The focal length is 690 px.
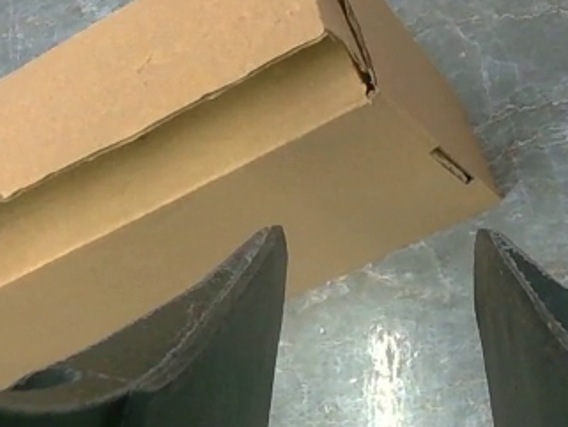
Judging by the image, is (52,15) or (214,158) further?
(52,15)

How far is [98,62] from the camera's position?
0.204 meters

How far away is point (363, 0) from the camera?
0.205m

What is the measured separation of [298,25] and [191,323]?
91 millimetres

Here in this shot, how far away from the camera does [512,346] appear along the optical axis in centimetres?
10.4

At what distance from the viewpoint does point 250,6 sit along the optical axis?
0.179 metres

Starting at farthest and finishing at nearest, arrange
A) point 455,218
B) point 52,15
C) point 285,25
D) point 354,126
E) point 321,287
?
point 52,15 > point 321,287 > point 455,218 > point 354,126 > point 285,25

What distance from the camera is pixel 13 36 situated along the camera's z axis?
0.507 meters

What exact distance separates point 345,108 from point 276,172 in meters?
0.033

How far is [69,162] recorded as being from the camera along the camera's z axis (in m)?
0.189

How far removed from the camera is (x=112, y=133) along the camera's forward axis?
18.5 centimetres

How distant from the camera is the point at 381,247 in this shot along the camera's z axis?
13.14 inches

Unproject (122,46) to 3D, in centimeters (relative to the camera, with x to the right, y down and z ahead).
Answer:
(-4.5, -4.8, 20.2)

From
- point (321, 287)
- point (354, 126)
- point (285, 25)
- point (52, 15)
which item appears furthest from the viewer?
point (52, 15)

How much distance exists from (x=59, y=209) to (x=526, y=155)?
8.66 inches

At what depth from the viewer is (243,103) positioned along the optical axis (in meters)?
0.185

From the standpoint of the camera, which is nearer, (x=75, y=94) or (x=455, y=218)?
(x=75, y=94)

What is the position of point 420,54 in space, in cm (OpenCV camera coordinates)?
(5.5, -6.5, 27.3)

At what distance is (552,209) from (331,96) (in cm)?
18.6

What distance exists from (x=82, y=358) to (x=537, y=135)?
286 millimetres

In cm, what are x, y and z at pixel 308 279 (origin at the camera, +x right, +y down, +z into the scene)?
(1.3, 3.2, 34.9)

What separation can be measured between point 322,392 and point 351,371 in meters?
0.019

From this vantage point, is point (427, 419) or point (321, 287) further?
point (321, 287)
